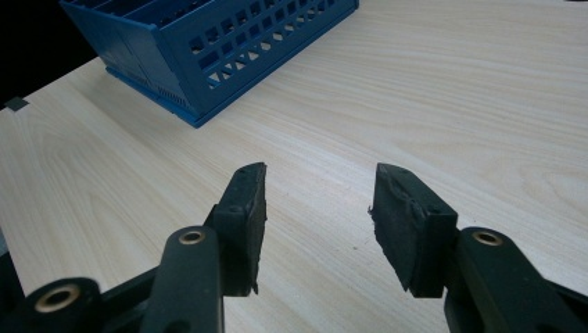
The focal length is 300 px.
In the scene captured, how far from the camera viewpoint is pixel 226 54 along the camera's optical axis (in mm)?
289

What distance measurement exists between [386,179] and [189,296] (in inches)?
2.47

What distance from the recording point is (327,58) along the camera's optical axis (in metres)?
0.321

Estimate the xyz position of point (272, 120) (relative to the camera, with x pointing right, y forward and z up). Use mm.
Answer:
(-19, 272, 41)

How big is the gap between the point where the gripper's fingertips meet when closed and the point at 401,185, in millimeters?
36

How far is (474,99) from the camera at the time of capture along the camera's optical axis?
23.4 cm

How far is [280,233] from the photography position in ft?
0.632

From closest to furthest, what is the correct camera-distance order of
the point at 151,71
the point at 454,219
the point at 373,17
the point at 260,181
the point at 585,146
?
the point at 454,219, the point at 260,181, the point at 585,146, the point at 151,71, the point at 373,17

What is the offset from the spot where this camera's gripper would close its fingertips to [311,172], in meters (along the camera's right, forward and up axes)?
(0.004, 0.109, 0.002)

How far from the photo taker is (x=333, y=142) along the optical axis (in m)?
0.237

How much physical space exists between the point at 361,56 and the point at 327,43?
5.2 centimetres

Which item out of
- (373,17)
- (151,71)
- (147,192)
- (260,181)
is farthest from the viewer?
(373,17)

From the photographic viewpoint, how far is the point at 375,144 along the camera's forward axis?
0.739 ft

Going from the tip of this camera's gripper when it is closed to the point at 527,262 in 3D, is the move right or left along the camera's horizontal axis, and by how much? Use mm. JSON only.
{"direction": "right", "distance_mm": 38}

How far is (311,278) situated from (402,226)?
10.3 centimetres

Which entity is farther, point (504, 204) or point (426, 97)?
point (426, 97)

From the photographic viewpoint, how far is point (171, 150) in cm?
27.4

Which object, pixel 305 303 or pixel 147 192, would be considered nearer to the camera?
pixel 305 303

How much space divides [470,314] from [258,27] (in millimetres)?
302

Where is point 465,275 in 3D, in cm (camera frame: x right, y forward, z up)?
(3.6, 6.3, -2.3)

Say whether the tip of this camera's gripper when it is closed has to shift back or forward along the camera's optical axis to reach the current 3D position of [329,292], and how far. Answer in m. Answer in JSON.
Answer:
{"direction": "forward", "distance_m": 0.050}

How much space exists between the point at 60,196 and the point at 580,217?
374 mm

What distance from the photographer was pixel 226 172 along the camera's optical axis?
0.240 metres

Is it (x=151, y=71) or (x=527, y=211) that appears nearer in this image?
(x=527, y=211)

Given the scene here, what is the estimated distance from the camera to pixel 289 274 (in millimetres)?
174

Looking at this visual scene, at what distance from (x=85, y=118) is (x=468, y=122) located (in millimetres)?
393

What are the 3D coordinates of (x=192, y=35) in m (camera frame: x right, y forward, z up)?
(-0.084, 0.248, 0.108)
